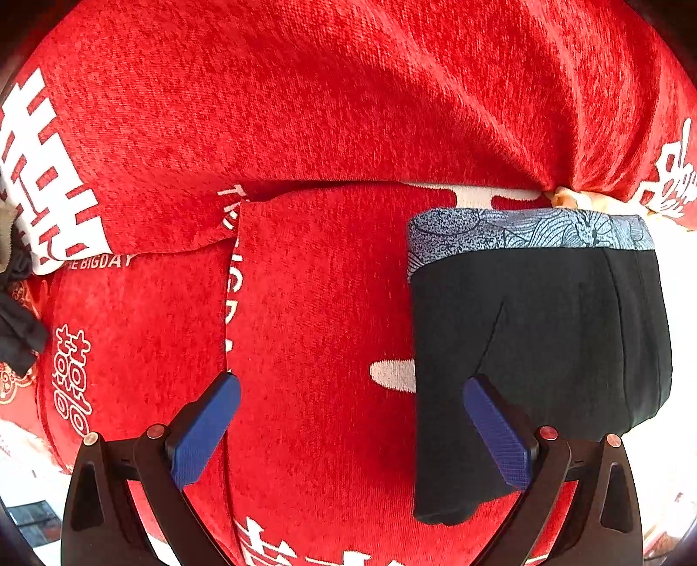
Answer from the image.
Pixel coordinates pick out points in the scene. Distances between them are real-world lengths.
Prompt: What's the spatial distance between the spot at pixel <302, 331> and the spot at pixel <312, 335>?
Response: Around 0.4 inches.

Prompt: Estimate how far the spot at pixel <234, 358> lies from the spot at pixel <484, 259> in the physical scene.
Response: Around 9.5 inches.

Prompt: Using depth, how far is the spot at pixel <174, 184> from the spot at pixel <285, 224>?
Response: Around 5.3 inches.

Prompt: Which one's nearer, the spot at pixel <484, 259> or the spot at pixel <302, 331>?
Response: The spot at pixel <484, 259>.

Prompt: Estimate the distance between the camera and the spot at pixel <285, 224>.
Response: Around 10.1 inches.

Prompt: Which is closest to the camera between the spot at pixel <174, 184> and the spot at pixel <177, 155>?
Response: The spot at pixel <177, 155>.

